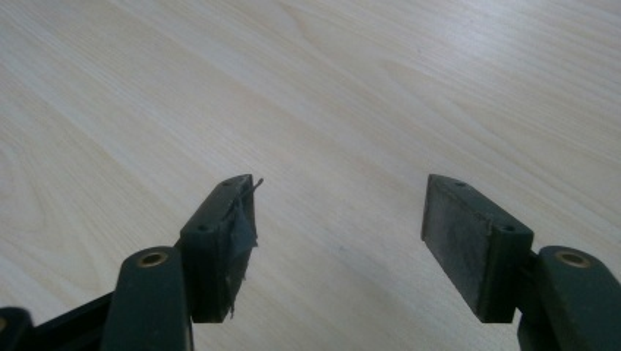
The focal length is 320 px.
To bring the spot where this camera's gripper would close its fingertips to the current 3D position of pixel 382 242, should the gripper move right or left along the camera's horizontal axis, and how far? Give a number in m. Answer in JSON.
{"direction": "right", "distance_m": 0.026}

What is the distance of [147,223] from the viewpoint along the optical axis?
160 mm

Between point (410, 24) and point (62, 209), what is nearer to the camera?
point (62, 209)

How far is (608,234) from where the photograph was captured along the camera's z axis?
14.1 centimetres

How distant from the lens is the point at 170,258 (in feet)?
0.216

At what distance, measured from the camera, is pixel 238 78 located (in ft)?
0.636

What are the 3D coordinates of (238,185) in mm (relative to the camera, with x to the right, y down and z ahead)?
(-21, 3, 92)

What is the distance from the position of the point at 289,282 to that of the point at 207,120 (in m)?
0.102

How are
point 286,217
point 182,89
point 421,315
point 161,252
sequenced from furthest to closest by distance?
point 182,89 > point 286,217 > point 421,315 > point 161,252

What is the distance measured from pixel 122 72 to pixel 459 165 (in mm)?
207

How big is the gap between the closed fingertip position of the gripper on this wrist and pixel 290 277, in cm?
5.6

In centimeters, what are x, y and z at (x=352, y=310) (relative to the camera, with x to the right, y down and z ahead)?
(1.9, 6.0, 14.0)

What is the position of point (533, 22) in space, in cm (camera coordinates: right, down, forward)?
(13.8, -9.4, 19.5)

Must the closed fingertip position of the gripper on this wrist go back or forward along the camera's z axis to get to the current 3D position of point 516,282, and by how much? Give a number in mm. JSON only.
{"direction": "back", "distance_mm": 40}

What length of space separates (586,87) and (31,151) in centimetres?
31.0

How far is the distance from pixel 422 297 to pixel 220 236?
0.108 m

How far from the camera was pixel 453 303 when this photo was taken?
5.48 inches

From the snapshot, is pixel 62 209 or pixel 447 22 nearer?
pixel 62 209

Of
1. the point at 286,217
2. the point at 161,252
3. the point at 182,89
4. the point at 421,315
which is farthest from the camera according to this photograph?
the point at 182,89

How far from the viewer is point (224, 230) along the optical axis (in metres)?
0.073

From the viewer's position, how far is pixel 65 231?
0.523ft

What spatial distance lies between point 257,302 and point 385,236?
0.067 meters

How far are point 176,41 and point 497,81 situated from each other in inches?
7.84

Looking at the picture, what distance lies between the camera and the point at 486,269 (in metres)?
0.073

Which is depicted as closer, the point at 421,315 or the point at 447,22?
the point at 421,315

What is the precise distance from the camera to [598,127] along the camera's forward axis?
0.530 feet

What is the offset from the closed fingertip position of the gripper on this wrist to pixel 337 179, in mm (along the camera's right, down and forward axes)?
(5, -4, 53)
